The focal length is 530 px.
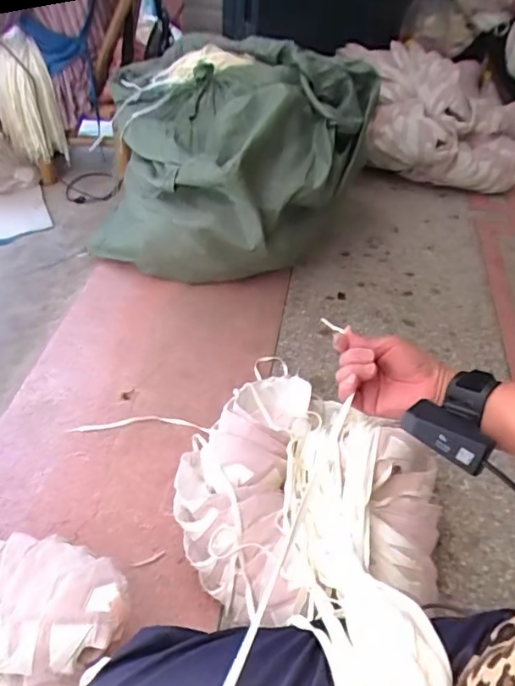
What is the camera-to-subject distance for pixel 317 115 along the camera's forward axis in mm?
1170

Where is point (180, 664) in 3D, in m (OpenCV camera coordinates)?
(-0.059, 0.246, 0.404)

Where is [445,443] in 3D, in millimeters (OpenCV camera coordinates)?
(152, 81, 426)

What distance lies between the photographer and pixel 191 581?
2.814 ft

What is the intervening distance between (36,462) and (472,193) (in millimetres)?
1641

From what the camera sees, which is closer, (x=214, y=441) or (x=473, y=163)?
(x=214, y=441)

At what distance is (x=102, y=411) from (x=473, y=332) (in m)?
0.911

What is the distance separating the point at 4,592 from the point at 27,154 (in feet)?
4.533

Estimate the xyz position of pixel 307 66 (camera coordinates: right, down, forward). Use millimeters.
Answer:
(115, -629, 1200)

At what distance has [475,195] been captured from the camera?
186.3 centimetres

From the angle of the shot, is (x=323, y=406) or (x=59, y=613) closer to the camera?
(x=59, y=613)

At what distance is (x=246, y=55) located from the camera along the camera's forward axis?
4.229ft

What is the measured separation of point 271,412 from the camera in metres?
1.000

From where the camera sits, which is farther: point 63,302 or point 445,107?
point 445,107

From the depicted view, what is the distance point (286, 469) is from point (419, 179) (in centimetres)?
134.1

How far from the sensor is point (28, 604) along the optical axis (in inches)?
24.59

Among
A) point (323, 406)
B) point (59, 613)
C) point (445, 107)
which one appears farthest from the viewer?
point (445, 107)

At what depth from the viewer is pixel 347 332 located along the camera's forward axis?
0.520m

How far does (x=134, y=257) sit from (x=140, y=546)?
726 millimetres

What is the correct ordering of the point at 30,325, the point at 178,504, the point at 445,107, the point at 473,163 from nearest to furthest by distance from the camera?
the point at 178,504, the point at 30,325, the point at 473,163, the point at 445,107

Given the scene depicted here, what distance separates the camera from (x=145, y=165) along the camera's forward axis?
121.3 cm

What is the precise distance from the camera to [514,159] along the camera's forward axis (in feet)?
6.306

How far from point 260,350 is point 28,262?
711mm
